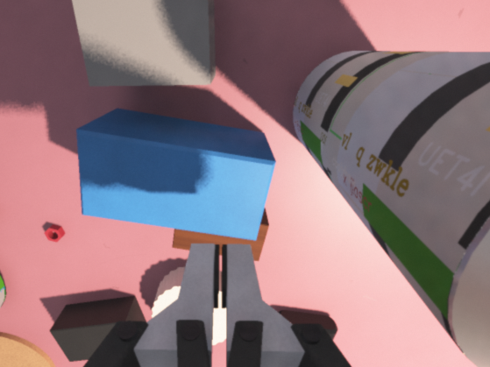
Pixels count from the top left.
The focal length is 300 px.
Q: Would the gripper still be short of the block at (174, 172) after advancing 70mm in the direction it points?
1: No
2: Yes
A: 1: No
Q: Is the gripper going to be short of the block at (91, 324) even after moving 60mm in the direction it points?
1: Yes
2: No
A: 2: No
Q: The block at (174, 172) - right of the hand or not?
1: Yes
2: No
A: 2: No
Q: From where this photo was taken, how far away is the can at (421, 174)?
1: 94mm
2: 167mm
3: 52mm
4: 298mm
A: 3: 52mm
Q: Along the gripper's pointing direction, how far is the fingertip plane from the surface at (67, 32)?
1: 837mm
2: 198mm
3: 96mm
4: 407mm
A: 3: 96mm
